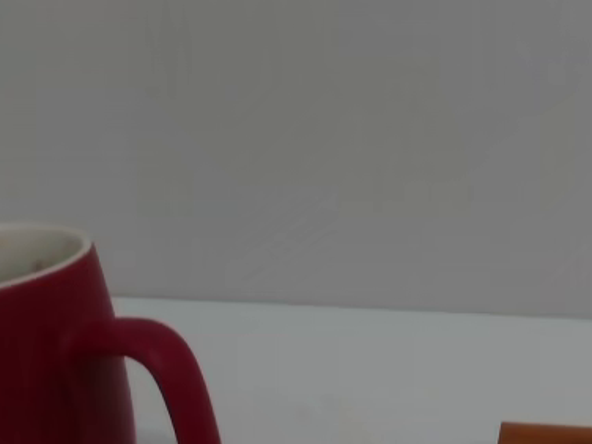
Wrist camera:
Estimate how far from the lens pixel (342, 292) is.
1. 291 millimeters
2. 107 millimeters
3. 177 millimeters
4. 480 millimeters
4. 480 millimeters
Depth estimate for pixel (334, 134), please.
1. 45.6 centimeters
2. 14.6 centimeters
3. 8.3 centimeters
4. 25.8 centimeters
1. 45.6 centimeters
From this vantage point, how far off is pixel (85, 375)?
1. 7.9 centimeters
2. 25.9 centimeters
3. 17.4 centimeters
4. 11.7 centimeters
2. 25.9 centimeters
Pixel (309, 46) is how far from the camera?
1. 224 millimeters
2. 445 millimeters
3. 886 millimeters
2. 445 millimeters
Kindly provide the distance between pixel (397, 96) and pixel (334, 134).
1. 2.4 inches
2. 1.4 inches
2. 1.4 inches
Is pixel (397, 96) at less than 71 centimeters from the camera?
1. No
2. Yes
2. Yes
